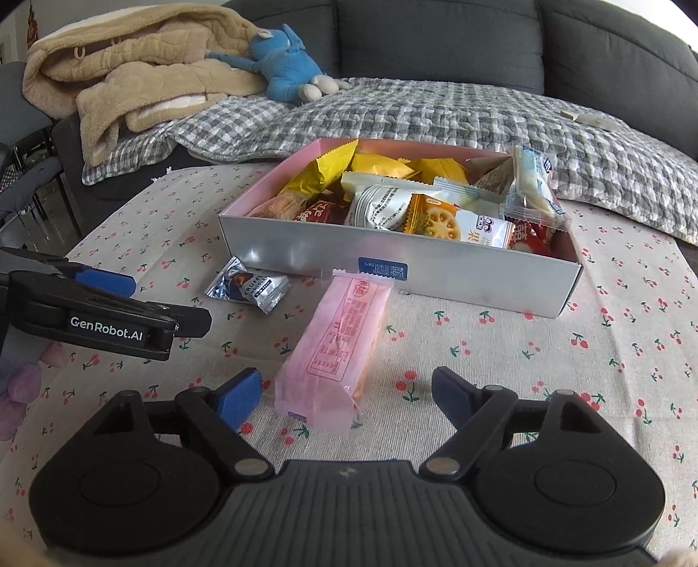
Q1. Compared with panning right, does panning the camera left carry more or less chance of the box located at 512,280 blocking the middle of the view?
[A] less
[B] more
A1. [A]

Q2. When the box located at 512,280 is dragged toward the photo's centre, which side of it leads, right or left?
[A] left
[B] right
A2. [A]

